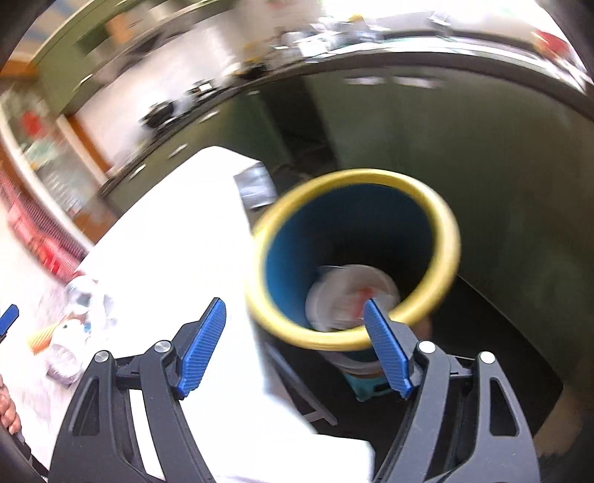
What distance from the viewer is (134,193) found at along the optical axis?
1.335 meters

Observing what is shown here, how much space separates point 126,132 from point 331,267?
2101 mm

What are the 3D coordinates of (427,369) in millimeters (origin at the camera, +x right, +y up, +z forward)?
(44, -42, 58)

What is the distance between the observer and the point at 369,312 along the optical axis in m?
0.105

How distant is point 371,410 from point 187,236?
728 mm

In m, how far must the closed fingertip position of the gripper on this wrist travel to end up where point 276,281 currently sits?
0.159

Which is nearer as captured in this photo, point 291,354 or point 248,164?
point 248,164

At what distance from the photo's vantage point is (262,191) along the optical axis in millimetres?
582

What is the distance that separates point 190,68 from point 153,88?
35.6 centimetres

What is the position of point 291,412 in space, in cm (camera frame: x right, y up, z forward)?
(-0.3, -16.9, 18.3)

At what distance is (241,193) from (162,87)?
175.3 cm

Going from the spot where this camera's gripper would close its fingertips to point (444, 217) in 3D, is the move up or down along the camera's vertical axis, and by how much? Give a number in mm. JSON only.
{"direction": "up", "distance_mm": 62}

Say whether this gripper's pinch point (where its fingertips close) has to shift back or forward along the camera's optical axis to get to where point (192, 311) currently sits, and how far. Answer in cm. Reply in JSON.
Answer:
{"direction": "forward", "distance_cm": 6.0}

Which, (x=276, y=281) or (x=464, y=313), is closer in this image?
(x=276, y=281)

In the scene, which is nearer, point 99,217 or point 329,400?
point 329,400

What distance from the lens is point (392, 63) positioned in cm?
35.8

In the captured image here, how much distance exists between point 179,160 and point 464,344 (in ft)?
6.100

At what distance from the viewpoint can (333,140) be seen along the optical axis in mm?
867

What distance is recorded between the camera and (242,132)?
1471 millimetres

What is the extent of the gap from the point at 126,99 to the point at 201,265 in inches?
83.04

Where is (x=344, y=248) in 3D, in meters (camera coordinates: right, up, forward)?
(0.079, -0.007, 0.357)

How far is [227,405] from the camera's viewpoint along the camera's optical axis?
127 mm

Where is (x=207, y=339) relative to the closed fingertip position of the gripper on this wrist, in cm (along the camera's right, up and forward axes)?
(-4.0, -0.5, -4.0)

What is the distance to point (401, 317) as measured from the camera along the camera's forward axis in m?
0.153

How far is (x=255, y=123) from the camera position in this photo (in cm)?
147.3

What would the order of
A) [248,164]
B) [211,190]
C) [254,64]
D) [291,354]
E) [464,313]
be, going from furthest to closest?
1. [254,64]
2. [291,354]
3. [464,313]
4. [248,164]
5. [211,190]

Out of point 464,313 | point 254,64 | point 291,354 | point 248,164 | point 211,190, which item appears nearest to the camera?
point 211,190
